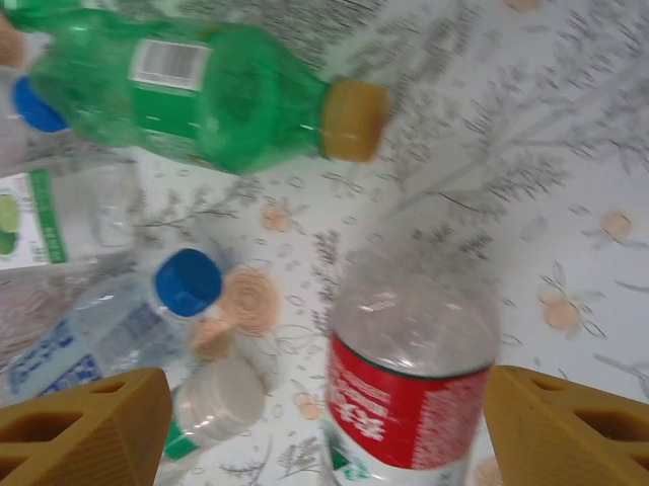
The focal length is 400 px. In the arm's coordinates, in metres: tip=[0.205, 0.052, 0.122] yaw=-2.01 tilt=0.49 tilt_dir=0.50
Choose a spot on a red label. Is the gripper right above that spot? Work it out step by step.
Red label: pixel (416, 385)
Spot straight below the gripper: (374, 330)
Error right in the image ≈ 0.015 m
Error up in the image ≈ -0.015 m
Image right, in the arm's axes = (cos(yaw), sin(yaw)) = (cos(-2.01), sin(-2.01)) = (-0.425, -0.905)
Image up, in the arm's axes = (-sin(yaw), cos(yaw)) = (0.905, -0.425)
Move = error right · image right + error up · image up = 0.015 · (-0.425, -0.905) + (-0.015) · (0.905, -0.425) = (-0.020, -0.007) m
Goal = tip + move = (0.205, 0.052) + (-0.020, -0.007) = (0.185, 0.045) m
Distance to move = √((-0.020)² + (-0.007)²) = 0.021 m
Lined up (within 0.02 m)? 0.021 ≥ 0.02, so no
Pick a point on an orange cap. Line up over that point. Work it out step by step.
Orange cap: pixel (354, 120)
Spot straight below the gripper: (374, 330)
Error right in the image ≈ -0.016 m
Error up in the image ≈ 0.069 m
Image right, in the arm's axes = (cos(yaw), sin(yaw)) = (cos(-2.01), sin(-2.01)) = (-0.425, -0.905)
Image up, in the arm's axes = (-sin(yaw), cos(yaw)) = (0.905, -0.425)
Move = error right · image right + error up · image up = -0.016 · (-0.425, -0.905) + 0.069 · (0.905, -0.425) = (0.069, -0.015) m
Goal = tip + move = (0.205, 0.052) + (0.069, -0.015) = (0.274, 0.037) m
Distance to move = √(0.069² + (-0.015)²) = 0.071 m
Lined up before the move (within 0.02 m)? 0.071 ≥ 0.02, so no
